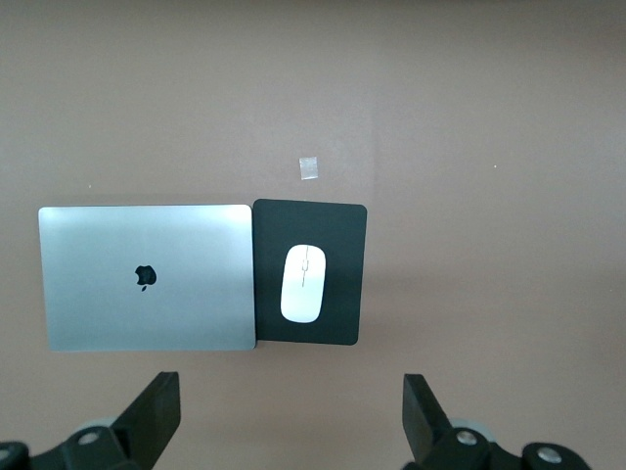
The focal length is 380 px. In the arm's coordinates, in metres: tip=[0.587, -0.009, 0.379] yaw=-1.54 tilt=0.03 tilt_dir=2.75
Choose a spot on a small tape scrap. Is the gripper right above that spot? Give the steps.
Small tape scrap: pixel (307, 164)
Where the gripper would land: (312, 252)
Offset right in the image ≈ -0.004 m
Offset up in the image ≈ 0.123 m
Image right, in the arm's axes = (cos(yaw), sin(yaw)) = (cos(-1.54), sin(-1.54)) = (0.031, -1.000)
Image up, in the arm's axes = (-sin(yaw), cos(yaw)) = (1.000, 0.031)
Move = offset right × image right + offset up × image up = -0.004 × (0.031, -1.000) + 0.123 × (1.000, 0.031) = (0.123, 0.008) m
New position = tip + move = (0.587, -0.009) + (0.123, 0.008) = (0.710, -0.001) m
Length of the move = √(0.123² + 0.008²) = 0.123 m
Lined up (within 0.02 m)? 0.123 ≥ 0.02, so no
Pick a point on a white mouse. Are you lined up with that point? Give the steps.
White mouse: pixel (305, 263)
Where the gripper would land: (312, 252)
Offset right in the image ≈ -0.009 m
Offset up in the image ≈ -0.016 m
Image right, in the arm's axes = (cos(yaw), sin(yaw)) = (cos(-1.54), sin(-1.54)) = (0.031, -1.000)
Image up, in the arm's axes = (-sin(yaw), cos(yaw)) = (1.000, 0.031)
Move = offset right × image right + offset up × image up = -0.009 × (0.031, -1.000) + (-0.016) × (1.000, 0.031) = (-0.016, 0.009) m
New position = tip + move = (0.587, -0.009) + (-0.016, 0.009) = (0.571, 0.000) m
Length of the move = √((-0.016)² + 0.009²) = 0.018 m
Lined up (within 0.02 m)? 0.018 < 0.02, so yes
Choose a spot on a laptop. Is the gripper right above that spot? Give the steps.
Laptop: pixel (140, 278)
Where the gripper would land: (312, 252)
Offset right in the image ≈ -0.244 m
Offset up in the image ≈ -0.030 m
Image right, in the arm's axes = (cos(yaw), sin(yaw)) = (cos(-1.54), sin(-1.54)) = (0.031, -1.000)
Image up, in the arm's axes = (-sin(yaw), cos(yaw)) = (1.000, 0.031)
Move = offset right × image right + offset up × image up = -0.244 × (0.031, -1.000) + (-0.030) × (1.000, 0.031) = (-0.038, 0.243) m
New position = tip + move = (0.587, -0.009) + (-0.038, 0.243) = (0.549, 0.234) m
Length of the move = √((-0.038)² + 0.243²) = 0.246 m
Lined up (within 0.02 m)? 0.246 ≥ 0.02, so no
